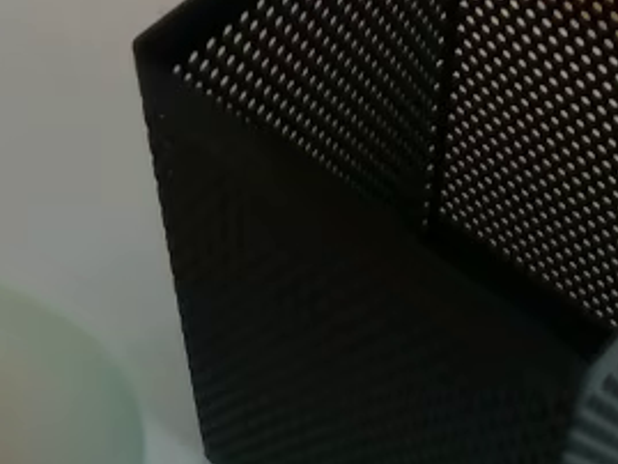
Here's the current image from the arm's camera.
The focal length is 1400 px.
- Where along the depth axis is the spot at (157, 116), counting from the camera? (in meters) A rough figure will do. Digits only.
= 0.18
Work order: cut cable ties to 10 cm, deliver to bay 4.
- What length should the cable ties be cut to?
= 10 cm
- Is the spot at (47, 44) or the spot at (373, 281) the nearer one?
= spot at (373, 281)
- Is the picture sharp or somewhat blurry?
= Somewhat blurry
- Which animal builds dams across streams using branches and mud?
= The beaver
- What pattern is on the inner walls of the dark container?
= Rows of small holes
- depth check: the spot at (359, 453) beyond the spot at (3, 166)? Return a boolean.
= false
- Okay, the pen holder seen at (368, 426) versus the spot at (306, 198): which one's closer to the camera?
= spot at (306, 198)
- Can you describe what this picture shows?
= A close-up of a black mesh container on a pale surface, with part of a pale green rounded object at the lower left and a bit of a grey ridged object at the lower right.
